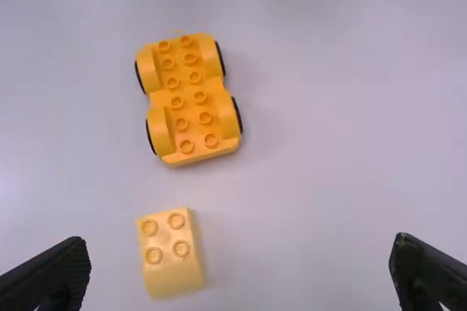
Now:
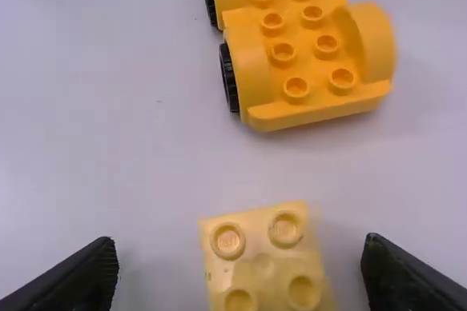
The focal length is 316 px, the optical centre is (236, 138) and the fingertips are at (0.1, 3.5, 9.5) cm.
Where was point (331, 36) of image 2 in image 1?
[207, 112]
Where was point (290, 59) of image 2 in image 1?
[184, 128]
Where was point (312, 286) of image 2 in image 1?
[185, 245]
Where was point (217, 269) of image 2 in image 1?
[143, 240]
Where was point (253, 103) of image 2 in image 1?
[163, 154]
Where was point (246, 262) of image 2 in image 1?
[157, 236]
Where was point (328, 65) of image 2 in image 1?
[205, 130]
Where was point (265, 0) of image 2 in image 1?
[172, 87]
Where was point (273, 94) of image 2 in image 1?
[174, 149]
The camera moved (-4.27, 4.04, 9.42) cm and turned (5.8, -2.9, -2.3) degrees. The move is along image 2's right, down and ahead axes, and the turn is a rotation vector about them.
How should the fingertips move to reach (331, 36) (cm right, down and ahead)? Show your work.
Match in image 1: (207, 112)
Lens distortion: small
Without the rotation = (207, 112) rotated by (-5.8, 2.9, 2.3) degrees = (224, 143)
Shift in x = 224 - 331 = -107 px
Pixels from centre = 224 - 236 = -12 px
Depth = (focal length * move right - pixels from centre * move ahead) / shift = (316 * (-4.27) - (-12) * 9.42) / (-107) = (-1349.32 - (-113.04)) / (-107) = -1236.28 / (-107) = 11.6 cm
Right of the camera = (x - centre x) * depth / focal length = (331 - 236) * 11.6 / 316 = 3.5 cm
Down from the camera = (y - centre y) * depth / focal length = (36 - 138) * 11.6 / 316 = -3.7 cm
From the fingertips = (right, down, depth) - fingertips = (3.5, -3.7, 11.6) - (0.1, 3.5, 9.5) = (3.4, -7.2, 2.1) cm
Between the fingers? no
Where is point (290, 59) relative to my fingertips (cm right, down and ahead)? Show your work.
Match in image 1: (184, 128)
Lens distortion: small
Without the rotation = (184, 128) rotated by (-5.8, 2.9, 2.3) degrees = (200, 158)
Shift in y = 158 - 59 = 99 px
Pixels from centre = 158 - 138 = 20 px
Depth = (focal length * move down - pixels from centre * move ahead) / shift = (316 * 4.04 - 20 * 9.42) / 99 = (1276.64 - 188.4) / 99 = 1088.24 / 99 = 11.0 cm
Right of the camera = (x - centre x) * depth / focal length = (290 - 236) * 11.0 / 316 = 1.9 cm
Down from the camera = (y - centre y) * depth / focal length = (59 - 138) * 11.0 / 316 = -2.8 cm
From the fingertips = (right, down, depth) - fingertips = (1.9, -2.8, 11.0) - (0.1, 3.5, 9.5) = (1.8, -6.3, 1.5) cm
Between the fingers? no
